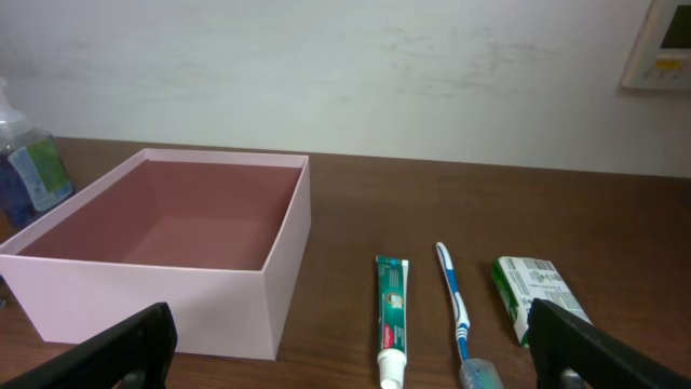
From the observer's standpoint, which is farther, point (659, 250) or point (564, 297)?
point (659, 250)

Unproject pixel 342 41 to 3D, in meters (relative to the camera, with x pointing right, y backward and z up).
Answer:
(0.001, -0.544, 0.236)

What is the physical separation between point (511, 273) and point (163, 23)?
0.619 m

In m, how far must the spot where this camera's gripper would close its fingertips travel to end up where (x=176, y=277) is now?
0.181

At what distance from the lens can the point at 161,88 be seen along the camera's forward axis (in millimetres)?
621

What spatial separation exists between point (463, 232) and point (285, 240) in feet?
0.799

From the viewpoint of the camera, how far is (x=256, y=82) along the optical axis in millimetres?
594

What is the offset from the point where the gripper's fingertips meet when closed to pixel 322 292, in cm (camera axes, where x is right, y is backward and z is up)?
(-1.9, -24.6, -6.1)

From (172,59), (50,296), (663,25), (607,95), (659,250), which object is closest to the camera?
(50,296)

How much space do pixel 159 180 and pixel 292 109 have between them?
10.54 inches

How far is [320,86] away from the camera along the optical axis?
22.98 inches

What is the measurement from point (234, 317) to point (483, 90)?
1.624 feet

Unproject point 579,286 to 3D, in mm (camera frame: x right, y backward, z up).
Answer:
(240, -351, -95)

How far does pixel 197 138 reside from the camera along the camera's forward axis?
0.662 meters

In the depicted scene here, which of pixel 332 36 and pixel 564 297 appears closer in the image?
pixel 564 297

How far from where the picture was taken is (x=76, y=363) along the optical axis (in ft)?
0.208

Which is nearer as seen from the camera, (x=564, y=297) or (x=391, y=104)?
(x=564, y=297)

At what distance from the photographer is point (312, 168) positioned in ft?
1.928

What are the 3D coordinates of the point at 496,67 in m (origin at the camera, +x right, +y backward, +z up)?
(0.236, -0.535, 0.193)

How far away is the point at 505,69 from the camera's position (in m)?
0.534

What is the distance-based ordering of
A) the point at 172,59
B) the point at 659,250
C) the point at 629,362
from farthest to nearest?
the point at 172,59 > the point at 659,250 > the point at 629,362

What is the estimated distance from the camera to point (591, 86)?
531 millimetres

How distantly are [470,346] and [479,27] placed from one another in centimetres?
44.2

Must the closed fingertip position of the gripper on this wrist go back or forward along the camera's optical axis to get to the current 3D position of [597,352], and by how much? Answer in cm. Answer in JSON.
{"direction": "back", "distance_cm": 2.6}

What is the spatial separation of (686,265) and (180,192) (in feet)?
1.916

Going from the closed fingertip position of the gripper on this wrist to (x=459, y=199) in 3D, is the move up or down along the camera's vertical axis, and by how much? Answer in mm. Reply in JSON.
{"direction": "up", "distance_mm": 26}

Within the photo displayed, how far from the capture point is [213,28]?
55.9 cm
